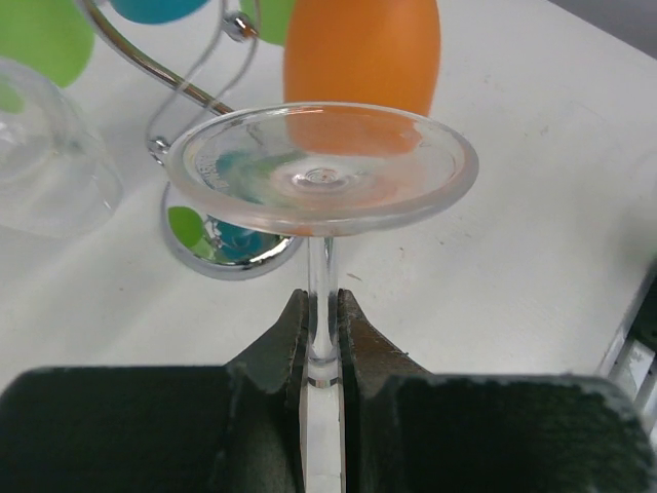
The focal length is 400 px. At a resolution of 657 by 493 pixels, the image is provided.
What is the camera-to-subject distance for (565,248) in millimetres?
414

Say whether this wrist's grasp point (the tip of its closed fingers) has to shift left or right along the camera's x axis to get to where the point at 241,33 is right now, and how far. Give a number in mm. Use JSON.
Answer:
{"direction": "left", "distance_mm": 44}

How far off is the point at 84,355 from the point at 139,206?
0.491 ft

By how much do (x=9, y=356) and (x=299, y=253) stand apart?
0.272 meters

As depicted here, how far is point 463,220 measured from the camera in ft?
1.375

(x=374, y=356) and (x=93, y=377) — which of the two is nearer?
(x=93, y=377)

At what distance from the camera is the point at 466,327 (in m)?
0.380

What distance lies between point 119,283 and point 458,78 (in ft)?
1.454

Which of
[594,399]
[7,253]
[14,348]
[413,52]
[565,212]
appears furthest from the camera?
[565,212]

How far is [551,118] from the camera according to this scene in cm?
47.2

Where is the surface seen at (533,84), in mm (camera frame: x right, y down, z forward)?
(251, -203, 489)

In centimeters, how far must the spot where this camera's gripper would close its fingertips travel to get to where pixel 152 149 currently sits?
22.2

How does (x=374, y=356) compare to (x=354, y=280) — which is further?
(x=354, y=280)

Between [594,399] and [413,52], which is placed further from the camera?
[413,52]

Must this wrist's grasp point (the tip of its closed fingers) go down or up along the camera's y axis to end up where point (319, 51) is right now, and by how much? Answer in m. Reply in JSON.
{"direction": "up", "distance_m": 0.102}

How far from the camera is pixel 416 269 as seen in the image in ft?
1.306

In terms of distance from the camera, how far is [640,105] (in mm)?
484

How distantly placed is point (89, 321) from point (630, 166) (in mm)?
591

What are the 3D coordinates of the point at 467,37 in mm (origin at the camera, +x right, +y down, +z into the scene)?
(179, -275, 514)

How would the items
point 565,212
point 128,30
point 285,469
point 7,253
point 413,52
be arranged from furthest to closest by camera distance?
point 128,30 > point 565,212 > point 7,253 > point 413,52 > point 285,469

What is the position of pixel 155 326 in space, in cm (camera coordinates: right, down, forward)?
(-15.9, 6.9, 36.7)

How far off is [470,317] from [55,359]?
379 mm

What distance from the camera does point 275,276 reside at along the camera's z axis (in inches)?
15.33

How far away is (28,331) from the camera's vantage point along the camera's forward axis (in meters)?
0.359

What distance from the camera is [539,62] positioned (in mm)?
502

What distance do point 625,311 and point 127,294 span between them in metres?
0.482

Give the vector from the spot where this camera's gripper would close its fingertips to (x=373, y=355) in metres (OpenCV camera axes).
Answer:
(0.009, 0.004, -0.064)
